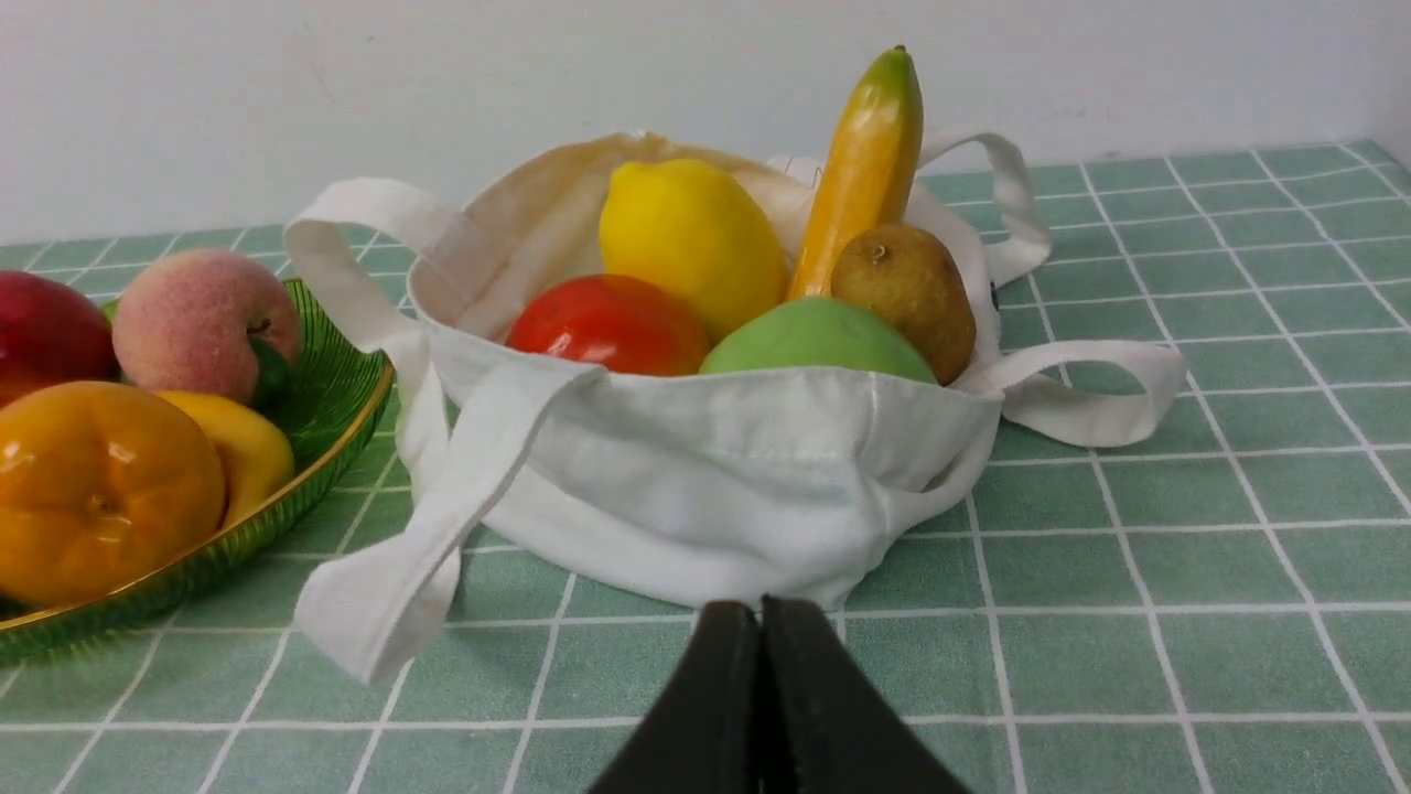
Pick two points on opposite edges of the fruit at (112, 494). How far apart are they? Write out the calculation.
Real size ≈ 6.8 cm
Opposite edges: (112, 383), (112, 589)
Size in pixels = 589 − 383 = 206 px
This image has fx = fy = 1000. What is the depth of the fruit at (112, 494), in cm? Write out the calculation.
Depth = focal length × real size ÷ size in pixels = 1000 × 6.8 ÷ 206 = 33.0 cm
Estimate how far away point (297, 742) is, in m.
0.295
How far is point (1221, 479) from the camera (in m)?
0.360
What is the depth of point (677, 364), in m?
0.328
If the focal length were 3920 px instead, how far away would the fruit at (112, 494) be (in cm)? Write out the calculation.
Depth = focal length × real size ÷ size in pixels = 3920 × 6.8 ÷ 206 = 129.4 cm
